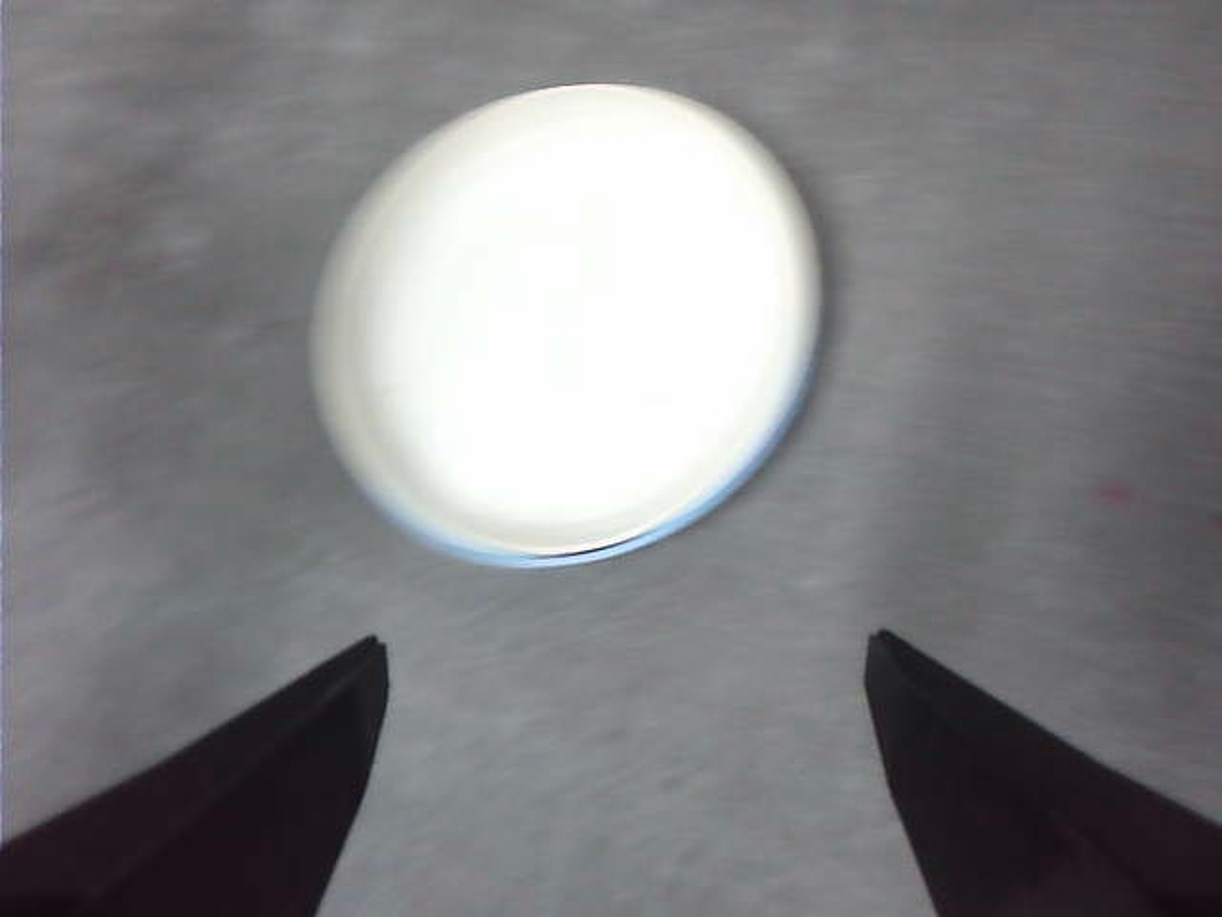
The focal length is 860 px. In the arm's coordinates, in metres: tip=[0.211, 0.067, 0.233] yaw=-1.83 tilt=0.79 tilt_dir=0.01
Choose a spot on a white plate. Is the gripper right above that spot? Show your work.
White plate: at (564, 316)
Where the gripper would land: (773, 752)
Offset right in the image ≈ -0.079 m
Offset up in the image ≈ 0.183 m
Image right, in the arm's axes = (cos(yaw), sin(yaw)) = (cos(-1.83), sin(-1.83)) = (-0.256, -0.967)
Image up, in the arm's axes = (-sin(yaw), cos(yaw)) = (0.967, -0.256)
Move = offset right × image right + offset up × image up = -0.079 × (-0.256, -0.967) + 0.183 × (0.967, -0.256) = (0.197, 0.030) m
New position = tip + move = (0.211, 0.067) + (0.197, 0.030) = (0.408, 0.097) m
Length of the move = √(0.197² + 0.030²) = 0.199 m
Lined up (within 0.02 m)? 0.199 ≥ 0.02, so no
